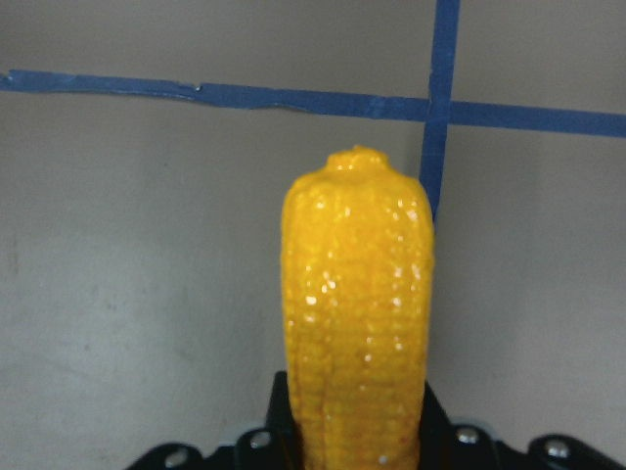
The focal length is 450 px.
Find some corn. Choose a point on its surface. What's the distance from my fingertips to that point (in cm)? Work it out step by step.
Where the fingertips would meet: at (349, 402), depth ≈ 16.0 cm
Corn: at (357, 259), depth ≈ 11.8 cm
Ahead = object depth − fingertip depth = 11.8 − 16.0 = -4.2 cm
Right of the fingertips ≈ -0.1 cm
Down from the fingertips ≈ -5.3 cm
Distance = √(ahead² + right² + down²) = √((-4.2)² + (-0.1)² + (-5.3)²) = 6.8 cm
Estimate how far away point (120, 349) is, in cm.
21.8
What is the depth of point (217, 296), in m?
0.212
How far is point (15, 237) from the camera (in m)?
0.214
